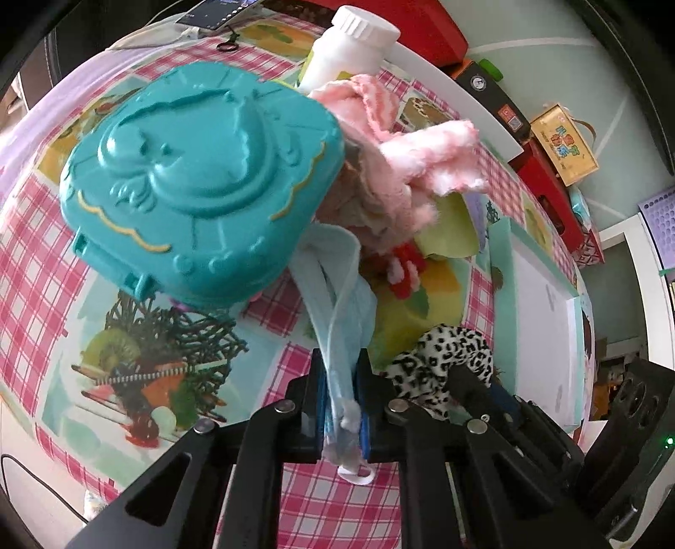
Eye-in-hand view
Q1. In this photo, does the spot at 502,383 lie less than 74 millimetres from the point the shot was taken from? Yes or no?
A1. No.

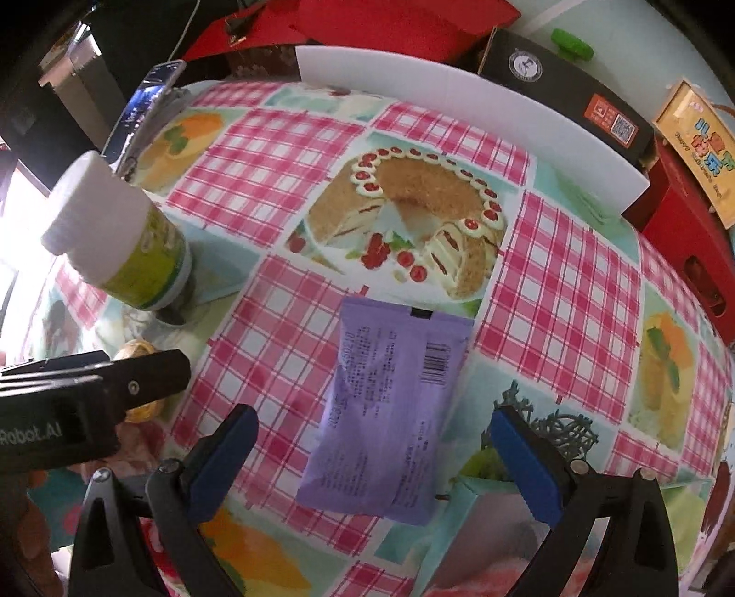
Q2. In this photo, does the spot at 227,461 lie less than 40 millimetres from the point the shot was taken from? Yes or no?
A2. No.

